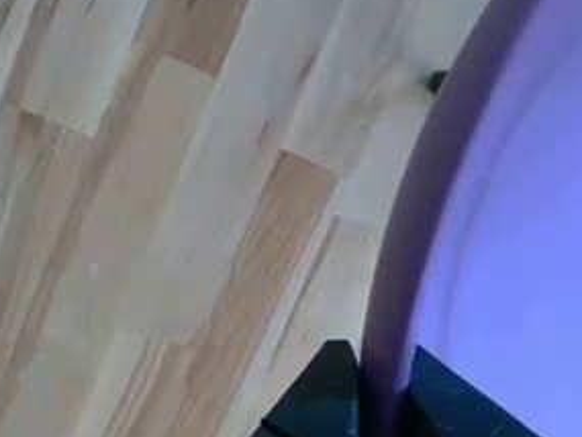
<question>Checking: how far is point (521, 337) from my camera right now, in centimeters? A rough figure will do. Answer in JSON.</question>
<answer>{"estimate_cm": 14}</answer>
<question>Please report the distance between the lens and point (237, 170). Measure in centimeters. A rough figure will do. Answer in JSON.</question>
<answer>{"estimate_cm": 35}</answer>
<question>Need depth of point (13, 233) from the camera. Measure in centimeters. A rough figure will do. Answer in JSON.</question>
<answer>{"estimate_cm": 32}</answer>
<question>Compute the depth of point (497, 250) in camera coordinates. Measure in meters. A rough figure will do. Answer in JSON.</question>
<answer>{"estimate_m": 0.13}</answer>
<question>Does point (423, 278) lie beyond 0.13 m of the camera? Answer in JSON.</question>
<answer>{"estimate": false}</answer>
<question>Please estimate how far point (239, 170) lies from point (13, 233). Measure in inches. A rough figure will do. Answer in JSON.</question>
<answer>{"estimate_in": 5}</answer>
